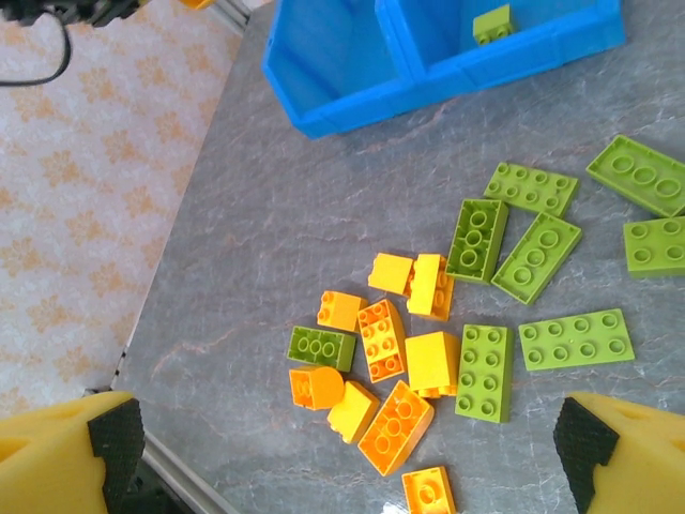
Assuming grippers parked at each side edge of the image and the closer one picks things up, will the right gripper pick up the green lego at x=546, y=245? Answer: Yes.
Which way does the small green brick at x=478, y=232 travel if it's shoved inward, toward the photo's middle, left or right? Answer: Left.
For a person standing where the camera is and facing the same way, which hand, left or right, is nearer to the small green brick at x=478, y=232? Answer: Right.
